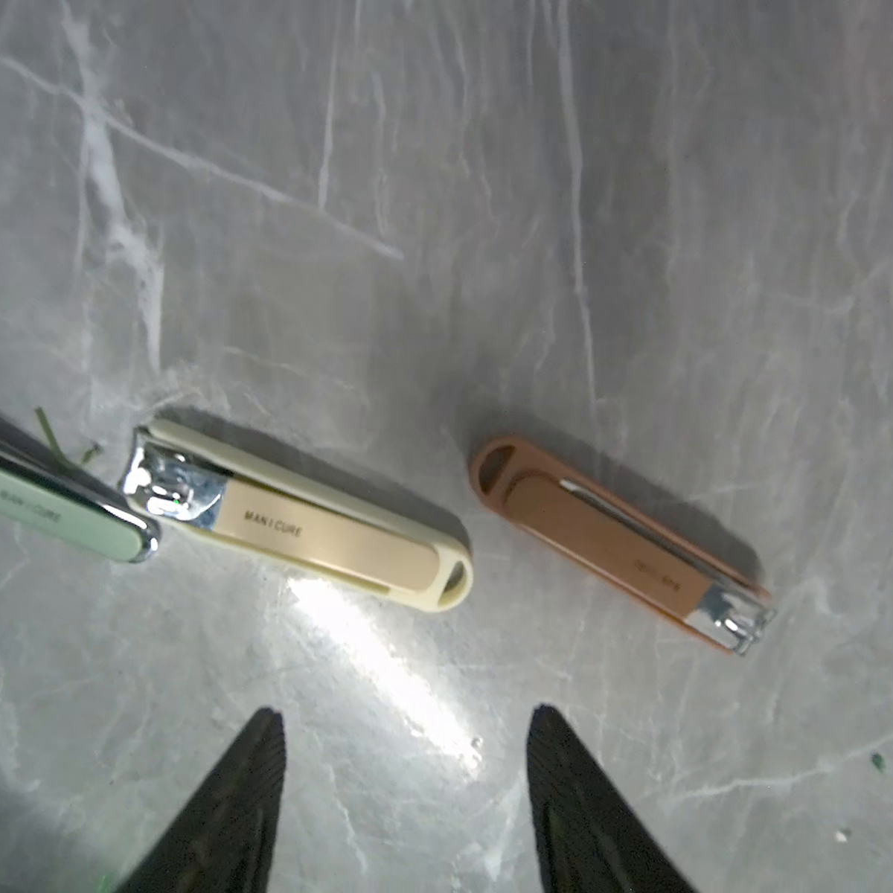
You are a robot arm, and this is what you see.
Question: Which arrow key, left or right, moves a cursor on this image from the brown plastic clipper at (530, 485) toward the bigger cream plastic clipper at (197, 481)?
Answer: left

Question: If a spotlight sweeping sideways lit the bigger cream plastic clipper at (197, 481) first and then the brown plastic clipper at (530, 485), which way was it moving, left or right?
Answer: right

